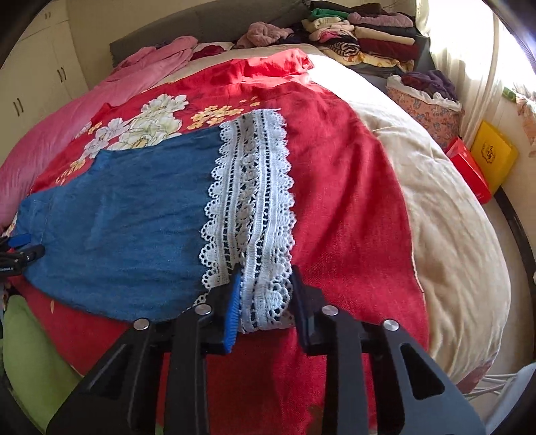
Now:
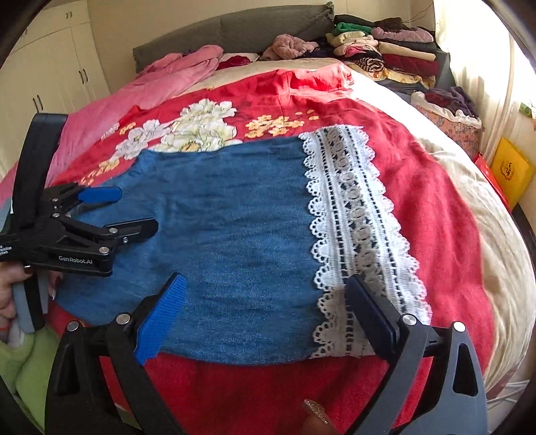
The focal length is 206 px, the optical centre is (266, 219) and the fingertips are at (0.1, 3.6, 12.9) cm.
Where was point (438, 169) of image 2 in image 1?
[368, 143]
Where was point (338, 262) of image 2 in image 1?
[222, 240]
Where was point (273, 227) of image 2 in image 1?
[176, 209]
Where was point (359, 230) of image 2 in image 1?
[243, 210]
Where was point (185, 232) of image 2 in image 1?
[118, 217]
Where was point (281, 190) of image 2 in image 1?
[191, 176]
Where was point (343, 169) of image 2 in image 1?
[250, 152]
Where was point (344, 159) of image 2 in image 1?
[252, 143]
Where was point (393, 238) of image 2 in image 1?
[276, 216]
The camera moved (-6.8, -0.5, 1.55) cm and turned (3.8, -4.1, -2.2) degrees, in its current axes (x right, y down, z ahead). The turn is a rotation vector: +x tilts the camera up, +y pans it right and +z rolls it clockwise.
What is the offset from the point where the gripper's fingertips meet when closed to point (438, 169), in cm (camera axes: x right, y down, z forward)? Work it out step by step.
Match in image 1: (368, 143)
Lens distortion: too large to triangulate
Depth by eye ≈ 16.6 cm
Right of the camera ≈ 19.3 cm
Down from the camera ≈ -5.6 cm
From the fingertips = (right, down, depth) - fingertips = (19.3, -5.6, 16.6) - (0.1, 3.6, 12.9) = (19.2, -9.2, 3.7) cm
Would closing now pinch that exact spot? no
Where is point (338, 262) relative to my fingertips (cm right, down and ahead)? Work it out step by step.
Match in image 1: (222, 240)
Lens distortion: small
Without the rotation = (222, 240) rotated by (-3.8, 4.1, 2.2) degrees = (236, 252)
Disparity in x = 236 - 338 = -102 px
Pixels from centre = 236 - 266 = -30 px
Depth = (focal length * move right - pixels from centre * move ahead) / disparity = (206 * (-6.8) - (-30) * 1.55) / (-102) = (-1400.8 - (-46.5)) / (-102) = -1354.3 / (-102) = 13.3 cm
Right of the camera ≈ 4.9 cm
Down from the camera ≈ 2.9 cm
From the fingertips = (right, down, depth) - fingertips = (4.9, 2.9, 13.3) - (0.1, 3.6, 12.9) = (4.8, -0.7, 0.4) cm
Would closing now pinch that exact spot? maybe
